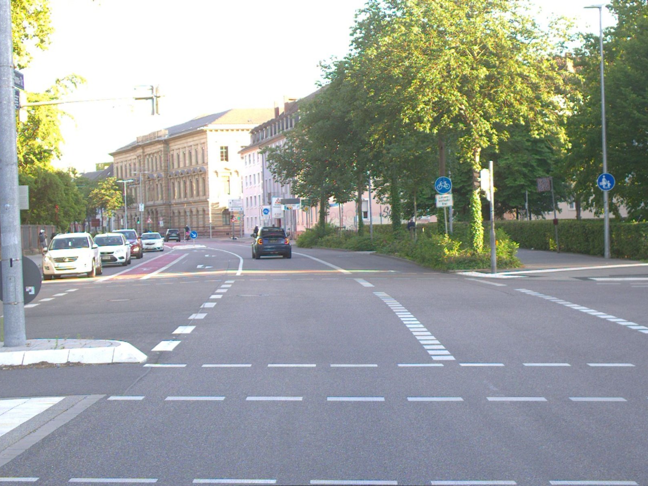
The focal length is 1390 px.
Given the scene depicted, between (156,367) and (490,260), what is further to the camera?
(490,260)

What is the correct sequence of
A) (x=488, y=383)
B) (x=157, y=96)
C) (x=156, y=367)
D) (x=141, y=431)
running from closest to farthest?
(x=141, y=431) < (x=488, y=383) < (x=156, y=367) < (x=157, y=96)

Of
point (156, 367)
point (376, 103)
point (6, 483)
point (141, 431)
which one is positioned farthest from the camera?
point (376, 103)

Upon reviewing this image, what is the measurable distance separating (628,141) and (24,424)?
39847mm

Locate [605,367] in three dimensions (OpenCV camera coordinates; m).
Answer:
(3.05, 1.34, 15.01)

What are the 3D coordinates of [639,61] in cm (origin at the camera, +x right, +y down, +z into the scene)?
(1114, -637, 4892)

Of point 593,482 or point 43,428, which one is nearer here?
point 593,482

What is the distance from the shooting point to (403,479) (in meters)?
8.38

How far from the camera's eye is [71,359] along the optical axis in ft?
50.9

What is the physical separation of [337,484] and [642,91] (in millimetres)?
39626

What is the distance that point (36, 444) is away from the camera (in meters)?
9.65

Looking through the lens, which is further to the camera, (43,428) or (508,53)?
(508,53)

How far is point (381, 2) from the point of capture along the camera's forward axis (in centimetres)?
5093

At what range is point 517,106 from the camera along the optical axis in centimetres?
4364

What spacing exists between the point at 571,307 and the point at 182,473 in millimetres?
17036

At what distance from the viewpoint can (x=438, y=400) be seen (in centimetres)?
1218

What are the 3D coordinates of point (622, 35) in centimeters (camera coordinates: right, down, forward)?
(1186, -817, 5501)

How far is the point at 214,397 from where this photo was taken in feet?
40.6

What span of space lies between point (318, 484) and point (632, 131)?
134ft

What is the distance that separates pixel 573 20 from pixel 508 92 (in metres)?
3.96

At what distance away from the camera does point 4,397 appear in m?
12.6

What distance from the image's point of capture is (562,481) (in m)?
8.29

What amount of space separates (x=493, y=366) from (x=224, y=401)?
13.4 ft
